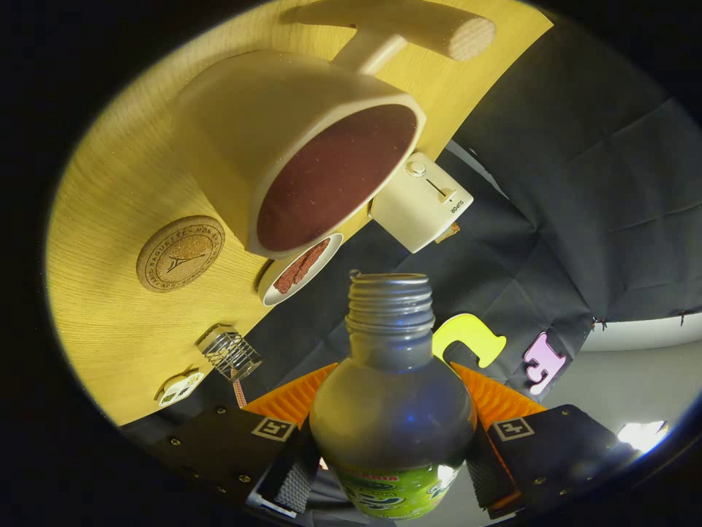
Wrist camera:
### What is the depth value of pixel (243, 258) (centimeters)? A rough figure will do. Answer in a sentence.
Pixel (243, 258) lies at roughly 29 cm from the camera.

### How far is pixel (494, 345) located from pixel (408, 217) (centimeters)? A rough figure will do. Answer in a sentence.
The distance separating pixel (494, 345) and pixel (408, 217) is roughly 70 cm.

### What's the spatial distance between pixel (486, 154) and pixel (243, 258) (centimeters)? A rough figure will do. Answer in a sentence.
The vector from pixel (486, 154) to pixel (243, 258) has a length of 97 cm.

